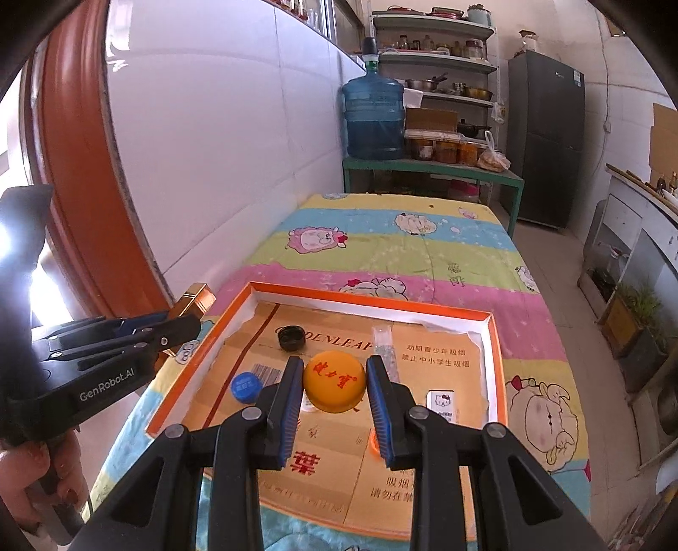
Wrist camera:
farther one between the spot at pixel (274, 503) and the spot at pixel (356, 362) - The spot at pixel (274, 503)
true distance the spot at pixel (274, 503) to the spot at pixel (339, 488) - 5 cm
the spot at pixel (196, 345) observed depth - 29 cm
